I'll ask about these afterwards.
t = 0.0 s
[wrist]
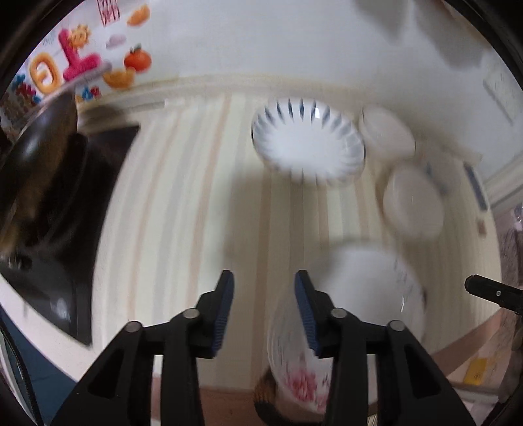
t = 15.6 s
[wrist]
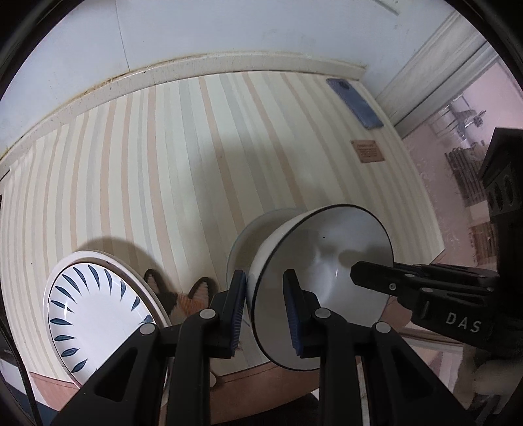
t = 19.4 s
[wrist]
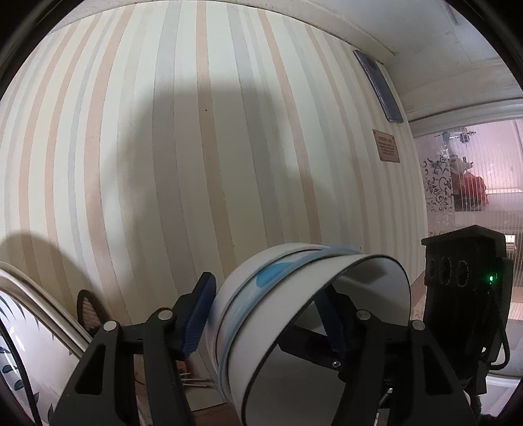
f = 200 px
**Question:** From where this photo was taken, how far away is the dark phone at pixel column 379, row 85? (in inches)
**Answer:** I'd say 9.9 inches.

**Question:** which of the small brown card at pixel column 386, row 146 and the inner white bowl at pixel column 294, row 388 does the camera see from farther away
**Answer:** The small brown card sits farther back.

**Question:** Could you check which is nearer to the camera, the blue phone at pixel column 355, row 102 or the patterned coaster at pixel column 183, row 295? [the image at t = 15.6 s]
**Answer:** The patterned coaster, I think.

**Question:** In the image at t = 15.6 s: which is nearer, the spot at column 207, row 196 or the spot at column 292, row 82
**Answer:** That would be the spot at column 207, row 196.

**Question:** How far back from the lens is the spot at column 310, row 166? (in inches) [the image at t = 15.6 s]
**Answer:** Roughly 11.0 inches.

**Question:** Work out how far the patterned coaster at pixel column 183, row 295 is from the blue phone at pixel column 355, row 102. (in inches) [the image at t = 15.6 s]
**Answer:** Somewhere around 18.6 inches.

